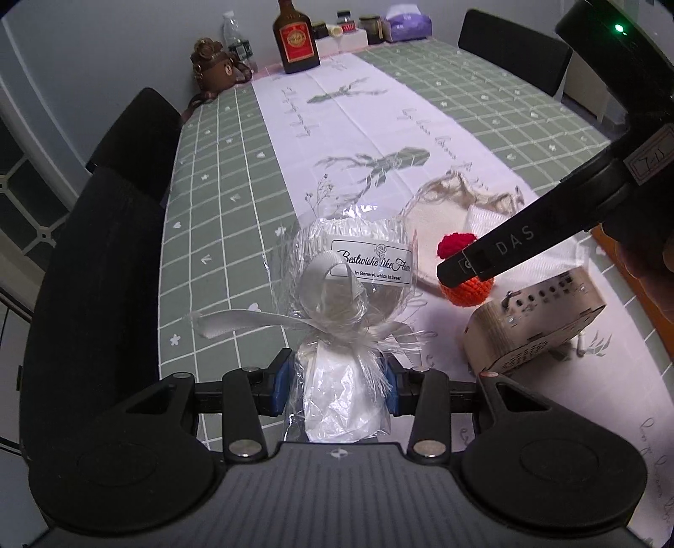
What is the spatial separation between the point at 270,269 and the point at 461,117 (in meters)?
0.404

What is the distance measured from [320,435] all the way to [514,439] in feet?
0.241

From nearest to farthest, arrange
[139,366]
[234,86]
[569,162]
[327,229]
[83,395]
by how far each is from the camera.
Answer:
[327,229] < [83,395] < [139,366] < [569,162] < [234,86]

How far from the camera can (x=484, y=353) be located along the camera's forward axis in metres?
0.204

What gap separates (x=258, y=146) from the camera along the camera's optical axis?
494mm

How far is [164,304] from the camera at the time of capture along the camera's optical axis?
0.339 m

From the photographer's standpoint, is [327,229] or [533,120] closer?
[327,229]

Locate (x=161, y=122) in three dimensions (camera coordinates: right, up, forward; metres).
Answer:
(-0.411, 0.368, 0.578)

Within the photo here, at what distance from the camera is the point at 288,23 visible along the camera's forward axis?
57.3 cm

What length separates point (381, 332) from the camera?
5.11 inches

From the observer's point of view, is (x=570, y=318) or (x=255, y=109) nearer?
(x=570, y=318)

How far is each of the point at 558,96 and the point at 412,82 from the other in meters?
1.248

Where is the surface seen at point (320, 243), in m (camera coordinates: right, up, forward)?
(-0.007, 0.015, 0.121)

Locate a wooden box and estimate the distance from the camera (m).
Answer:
(535, 321), 0.183 m

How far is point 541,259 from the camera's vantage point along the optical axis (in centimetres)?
28.7

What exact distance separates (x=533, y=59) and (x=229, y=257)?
0.802 meters

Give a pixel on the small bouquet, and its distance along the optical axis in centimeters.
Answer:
(351,295), 11.7 centimeters

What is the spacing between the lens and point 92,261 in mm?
292

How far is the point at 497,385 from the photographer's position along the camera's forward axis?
8.5 centimetres
